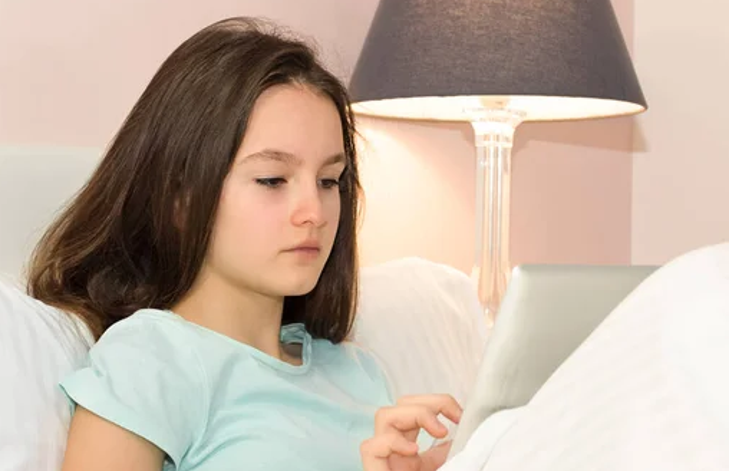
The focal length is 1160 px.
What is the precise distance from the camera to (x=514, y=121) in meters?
1.93

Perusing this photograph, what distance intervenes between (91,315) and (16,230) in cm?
15

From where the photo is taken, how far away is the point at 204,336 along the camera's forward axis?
3.83 ft

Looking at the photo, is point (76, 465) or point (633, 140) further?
point (633, 140)

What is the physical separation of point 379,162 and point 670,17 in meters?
0.99

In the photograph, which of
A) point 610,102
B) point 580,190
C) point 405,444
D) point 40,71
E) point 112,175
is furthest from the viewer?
point 580,190

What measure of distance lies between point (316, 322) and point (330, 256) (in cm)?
8

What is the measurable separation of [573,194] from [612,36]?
0.88 metres

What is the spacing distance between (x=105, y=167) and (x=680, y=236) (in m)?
1.79

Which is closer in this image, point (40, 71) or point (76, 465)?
point (76, 465)

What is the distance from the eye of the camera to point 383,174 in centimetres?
213

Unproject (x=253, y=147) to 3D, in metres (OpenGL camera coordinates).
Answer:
(-0.12, 0.09, -1.20)

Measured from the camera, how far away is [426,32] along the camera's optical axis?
1726 mm

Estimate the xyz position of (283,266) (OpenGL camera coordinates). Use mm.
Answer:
(-84, -32, -1203)

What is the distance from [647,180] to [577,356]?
2.19m

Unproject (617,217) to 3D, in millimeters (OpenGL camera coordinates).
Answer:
(609, 43, -2797)

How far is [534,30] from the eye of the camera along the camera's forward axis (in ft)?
5.61

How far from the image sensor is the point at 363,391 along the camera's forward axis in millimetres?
1346

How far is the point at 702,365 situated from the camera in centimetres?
66

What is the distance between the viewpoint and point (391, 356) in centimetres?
146

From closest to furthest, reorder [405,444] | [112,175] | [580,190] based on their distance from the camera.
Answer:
[405,444] → [112,175] → [580,190]

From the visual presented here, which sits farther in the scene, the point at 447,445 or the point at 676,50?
the point at 676,50

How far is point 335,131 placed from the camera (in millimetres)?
1263
